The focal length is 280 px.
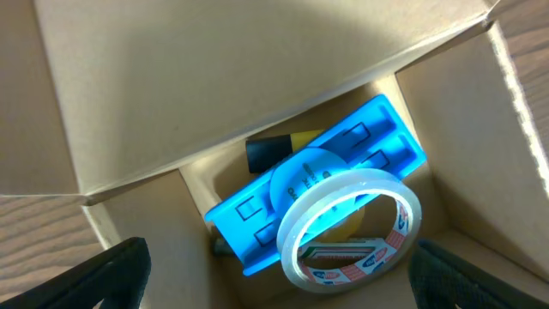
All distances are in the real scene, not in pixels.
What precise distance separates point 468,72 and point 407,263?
13.0 centimetres

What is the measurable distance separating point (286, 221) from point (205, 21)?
4.37 inches

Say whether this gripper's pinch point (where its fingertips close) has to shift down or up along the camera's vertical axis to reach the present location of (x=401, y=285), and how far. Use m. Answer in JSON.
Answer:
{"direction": "down", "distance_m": 0.049}

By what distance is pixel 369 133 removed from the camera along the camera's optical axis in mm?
179

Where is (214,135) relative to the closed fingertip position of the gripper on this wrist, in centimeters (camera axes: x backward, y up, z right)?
(-2.6, 4.2, -2.6)

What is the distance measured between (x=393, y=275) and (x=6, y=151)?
8.50 inches

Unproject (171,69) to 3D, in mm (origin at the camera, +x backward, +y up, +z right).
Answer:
(-124, 39, -47)

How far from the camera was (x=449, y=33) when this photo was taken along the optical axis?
0.112 m

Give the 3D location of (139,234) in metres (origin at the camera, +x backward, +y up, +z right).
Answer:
(-0.144, -0.041, -0.072)

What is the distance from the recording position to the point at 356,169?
16.1 centimetres

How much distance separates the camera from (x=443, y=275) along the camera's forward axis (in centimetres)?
7.7

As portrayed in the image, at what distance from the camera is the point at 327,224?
0.174 metres

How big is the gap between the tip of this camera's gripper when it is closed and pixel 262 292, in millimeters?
156

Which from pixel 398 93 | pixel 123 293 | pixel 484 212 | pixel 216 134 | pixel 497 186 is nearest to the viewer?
pixel 123 293

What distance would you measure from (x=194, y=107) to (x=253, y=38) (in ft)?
0.129

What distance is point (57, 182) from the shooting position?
118mm

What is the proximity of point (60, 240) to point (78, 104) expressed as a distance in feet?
0.549

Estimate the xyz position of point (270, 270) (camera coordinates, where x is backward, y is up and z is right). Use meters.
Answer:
(-0.227, -0.094, -0.005)

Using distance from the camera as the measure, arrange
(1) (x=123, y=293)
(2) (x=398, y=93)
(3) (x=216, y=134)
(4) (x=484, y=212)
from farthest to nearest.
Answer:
(2) (x=398, y=93) > (4) (x=484, y=212) > (3) (x=216, y=134) > (1) (x=123, y=293)

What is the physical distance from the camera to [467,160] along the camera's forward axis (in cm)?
15.9

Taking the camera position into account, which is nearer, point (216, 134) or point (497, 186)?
point (216, 134)

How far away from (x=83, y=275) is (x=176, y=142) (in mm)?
65

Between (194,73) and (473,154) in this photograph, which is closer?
(194,73)

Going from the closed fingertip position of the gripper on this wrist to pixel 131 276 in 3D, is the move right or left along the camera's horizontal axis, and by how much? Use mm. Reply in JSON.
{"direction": "left", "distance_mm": 46}

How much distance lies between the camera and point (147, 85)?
0.412 feet

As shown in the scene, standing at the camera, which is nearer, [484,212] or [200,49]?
[200,49]

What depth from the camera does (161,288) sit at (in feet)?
0.476
